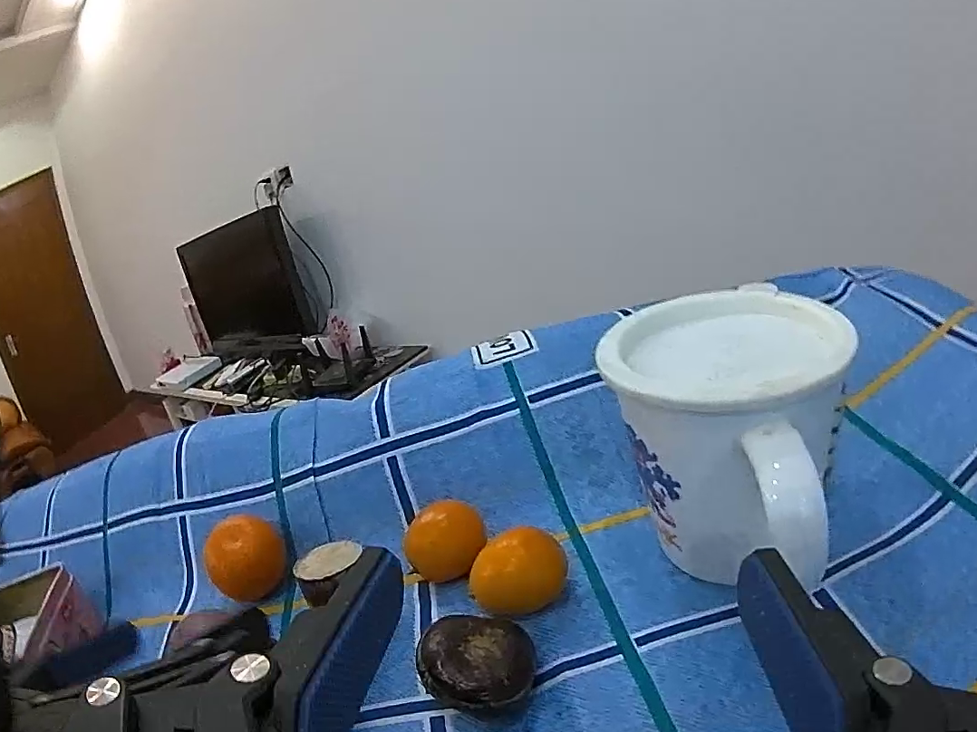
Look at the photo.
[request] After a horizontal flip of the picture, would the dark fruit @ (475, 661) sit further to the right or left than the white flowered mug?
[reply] Right
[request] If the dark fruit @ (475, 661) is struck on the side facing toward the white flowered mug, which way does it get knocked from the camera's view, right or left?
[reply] Left
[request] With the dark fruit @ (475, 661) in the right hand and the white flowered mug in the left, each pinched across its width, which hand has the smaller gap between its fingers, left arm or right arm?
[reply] Right arm
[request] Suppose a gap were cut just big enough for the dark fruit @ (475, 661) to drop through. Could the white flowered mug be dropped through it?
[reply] No
